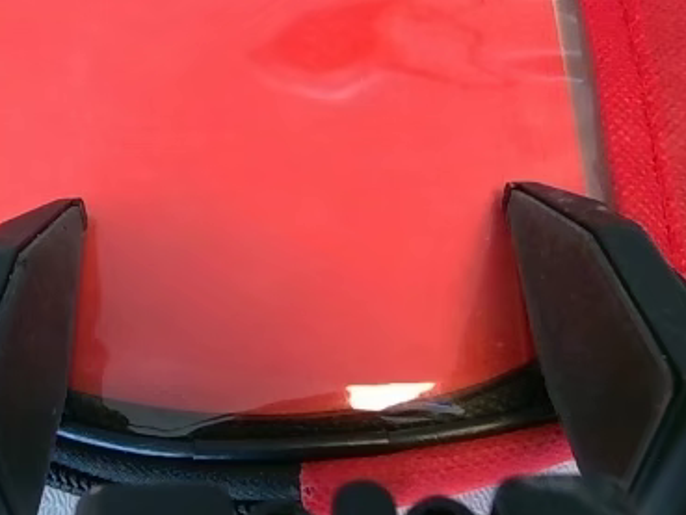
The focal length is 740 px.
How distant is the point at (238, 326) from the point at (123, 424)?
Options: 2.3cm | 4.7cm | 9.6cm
2.3cm
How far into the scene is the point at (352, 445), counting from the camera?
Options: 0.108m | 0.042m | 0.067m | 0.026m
0.108m
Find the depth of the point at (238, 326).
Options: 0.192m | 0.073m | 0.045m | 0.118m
0.118m
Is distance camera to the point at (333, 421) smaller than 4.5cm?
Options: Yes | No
No
